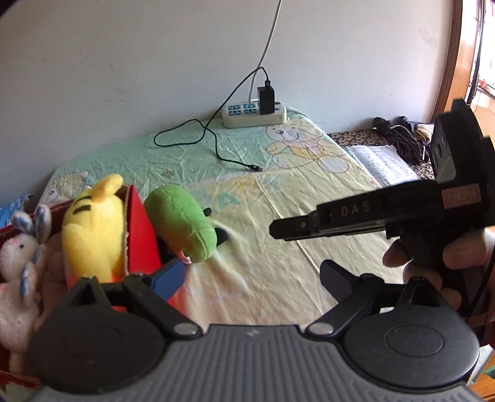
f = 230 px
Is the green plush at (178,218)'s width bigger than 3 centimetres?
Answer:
yep
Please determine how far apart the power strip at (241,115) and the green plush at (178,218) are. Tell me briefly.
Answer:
Somewhere around 38.9 centimetres.
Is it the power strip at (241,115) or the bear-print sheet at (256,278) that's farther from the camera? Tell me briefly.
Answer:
That's the power strip.
